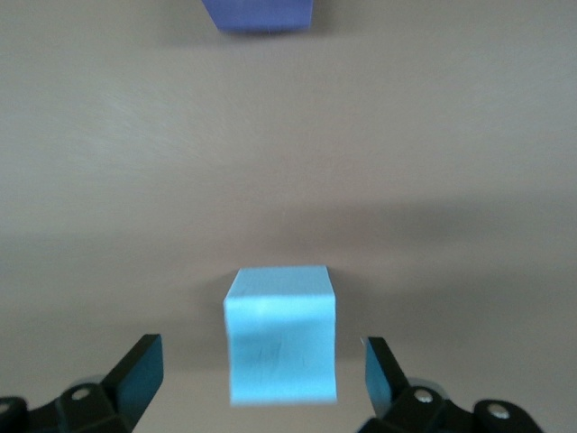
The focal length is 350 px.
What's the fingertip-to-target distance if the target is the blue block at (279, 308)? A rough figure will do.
approx. 18 mm
